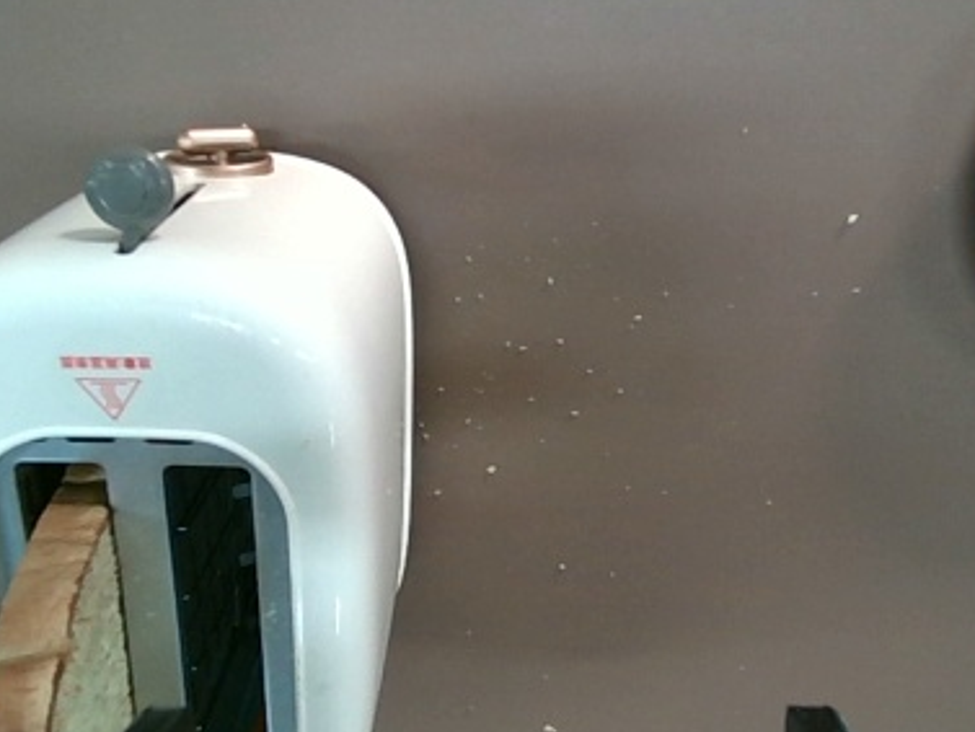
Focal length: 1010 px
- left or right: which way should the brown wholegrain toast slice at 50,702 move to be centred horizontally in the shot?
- Right.
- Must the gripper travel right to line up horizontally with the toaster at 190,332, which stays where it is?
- No.
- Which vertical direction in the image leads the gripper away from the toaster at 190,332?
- Down.
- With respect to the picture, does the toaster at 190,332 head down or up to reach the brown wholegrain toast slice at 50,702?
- Down.
